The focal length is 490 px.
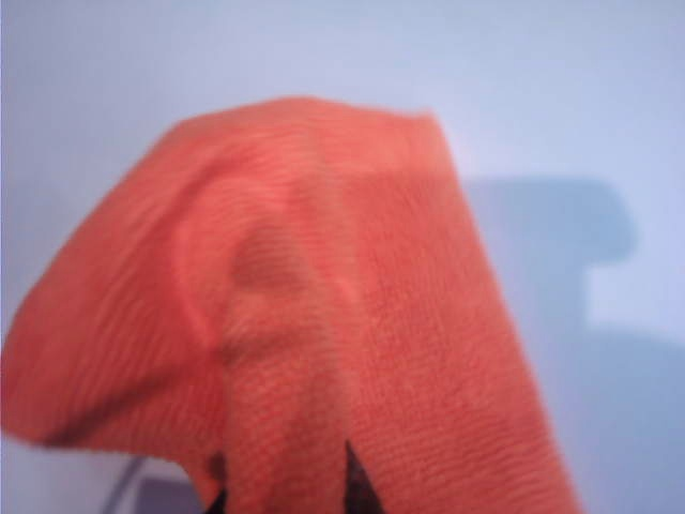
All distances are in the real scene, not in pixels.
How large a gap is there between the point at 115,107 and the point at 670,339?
201mm

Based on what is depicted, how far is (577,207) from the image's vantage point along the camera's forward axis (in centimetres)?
14.3

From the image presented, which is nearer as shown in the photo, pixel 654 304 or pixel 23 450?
pixel 654 304

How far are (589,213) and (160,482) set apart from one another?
0.151 meters

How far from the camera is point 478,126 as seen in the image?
155mm

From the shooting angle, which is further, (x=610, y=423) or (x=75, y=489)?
(x=75, y=489)

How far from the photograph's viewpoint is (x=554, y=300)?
0.137 m

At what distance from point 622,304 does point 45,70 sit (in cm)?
22.9

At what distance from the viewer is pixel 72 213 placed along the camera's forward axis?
18.1 cm

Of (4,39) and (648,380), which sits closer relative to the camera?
(648,380)

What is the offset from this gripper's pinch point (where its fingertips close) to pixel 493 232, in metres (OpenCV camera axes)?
(0.052, -0.044, 0.050)

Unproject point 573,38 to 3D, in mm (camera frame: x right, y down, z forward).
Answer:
(72, -69, 156)

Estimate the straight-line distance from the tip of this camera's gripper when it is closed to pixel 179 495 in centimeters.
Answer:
7.4

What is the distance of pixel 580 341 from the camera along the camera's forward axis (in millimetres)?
133

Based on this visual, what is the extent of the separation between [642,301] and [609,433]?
1.42 inches

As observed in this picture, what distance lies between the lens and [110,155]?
183 mm

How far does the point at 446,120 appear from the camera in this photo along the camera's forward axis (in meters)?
0.158

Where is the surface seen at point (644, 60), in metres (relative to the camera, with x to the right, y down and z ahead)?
(0.091, -0.060, 0.149)

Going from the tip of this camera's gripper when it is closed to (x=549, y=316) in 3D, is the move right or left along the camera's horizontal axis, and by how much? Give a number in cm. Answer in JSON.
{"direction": "right", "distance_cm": 6.5}

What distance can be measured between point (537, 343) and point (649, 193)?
5.4 centimetres

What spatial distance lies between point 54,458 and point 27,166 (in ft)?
0.362

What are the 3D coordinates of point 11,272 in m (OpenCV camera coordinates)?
(-0.126, 0.006, 0.182)

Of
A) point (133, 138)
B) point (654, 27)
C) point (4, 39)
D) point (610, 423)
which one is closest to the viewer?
point (610, 423)

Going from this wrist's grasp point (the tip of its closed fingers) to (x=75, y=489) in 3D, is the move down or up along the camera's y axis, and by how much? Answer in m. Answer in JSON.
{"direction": "down", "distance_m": 0.037}

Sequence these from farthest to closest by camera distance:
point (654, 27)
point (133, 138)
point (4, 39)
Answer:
1. point (4, 39)
2. point (133, 138)
3. point (654, 27)

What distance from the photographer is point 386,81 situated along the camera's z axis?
16.7 centimetres

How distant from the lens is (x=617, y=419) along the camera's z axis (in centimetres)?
12.7
